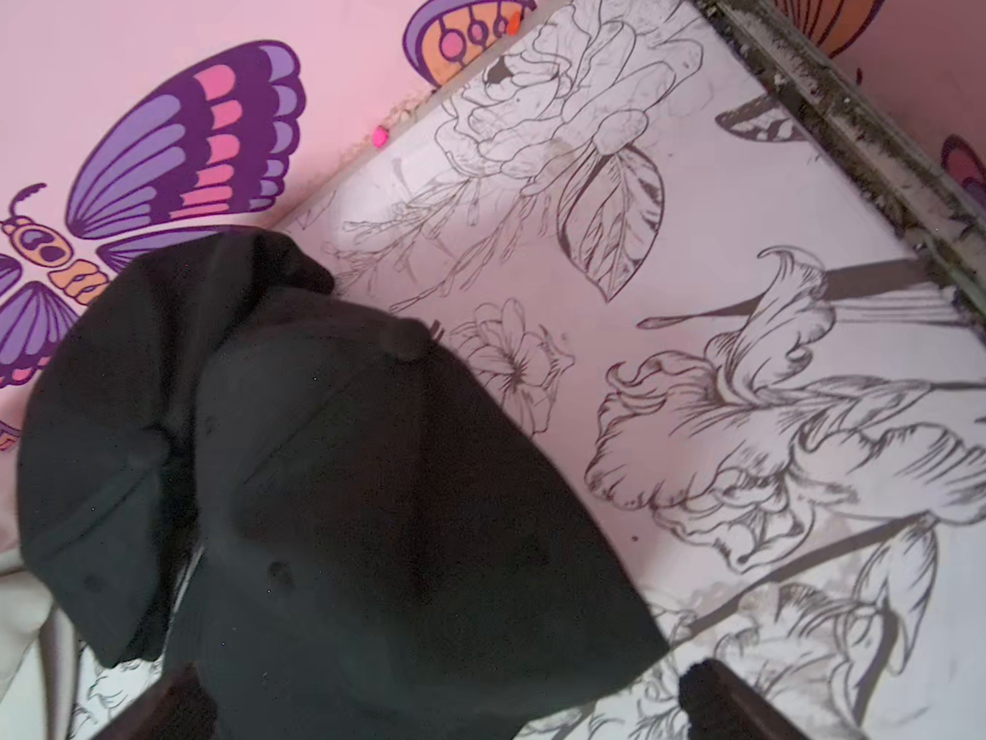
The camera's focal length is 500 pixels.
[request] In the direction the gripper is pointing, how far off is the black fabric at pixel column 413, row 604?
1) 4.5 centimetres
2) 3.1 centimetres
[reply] 2)
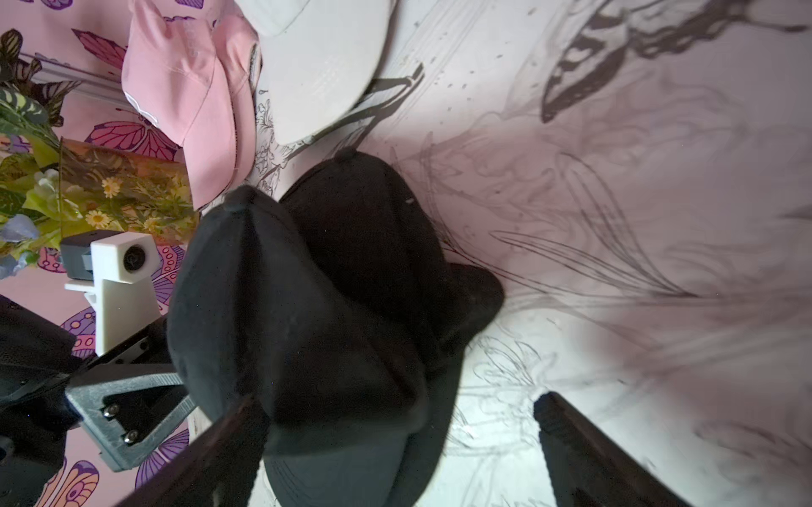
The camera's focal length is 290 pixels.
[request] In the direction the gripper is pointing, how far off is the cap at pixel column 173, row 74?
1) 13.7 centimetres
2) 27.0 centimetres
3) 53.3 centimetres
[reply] 2)
